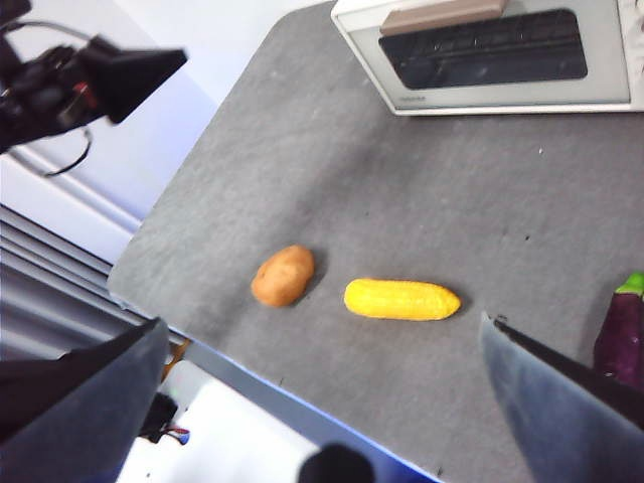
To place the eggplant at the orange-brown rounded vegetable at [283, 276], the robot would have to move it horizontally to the left in the image.
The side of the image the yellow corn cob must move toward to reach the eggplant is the right.
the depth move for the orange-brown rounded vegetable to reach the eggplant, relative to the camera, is closer
